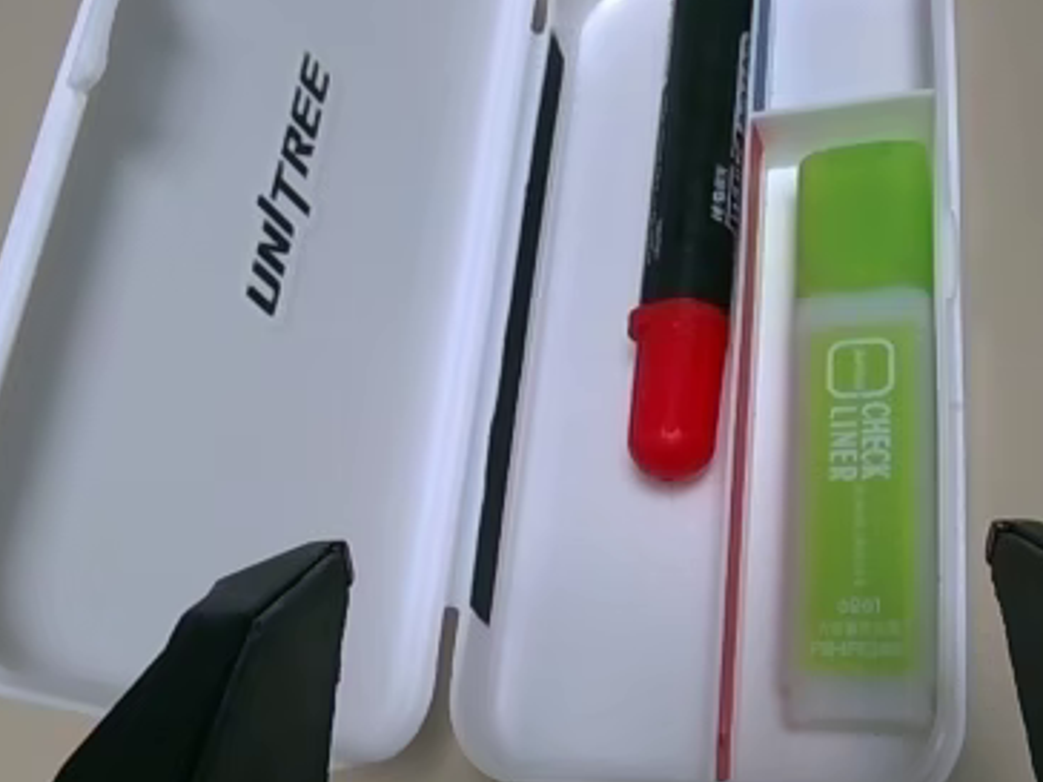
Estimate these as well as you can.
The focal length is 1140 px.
Edge to edge, how wide is the lime-green highlighter? Tell me briefly.
Answer:
Just about 2.4 cm.
Estimate, in the real 3D scene, the distance from the lime-green highlighter at (863,448) to the red-capped black marker at (680,319). Tell me briefly.
Answer:
Roughly 4.3 cm in a straight line.
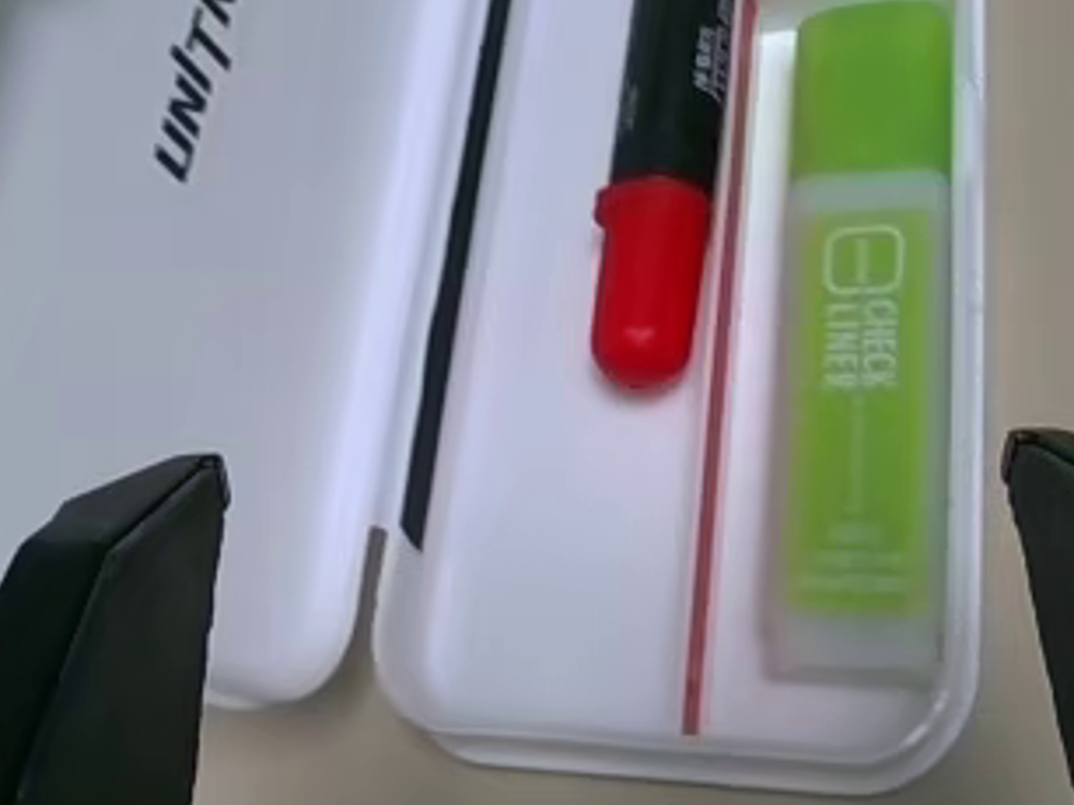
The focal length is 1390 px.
Estimate, in the real 3D scene, the distance from the red-capped black marker at (652,211) to the lime-green highlighter at (862,446). Tell me briefly.
Answer:
Roughly 5.2 cm in a straight line.
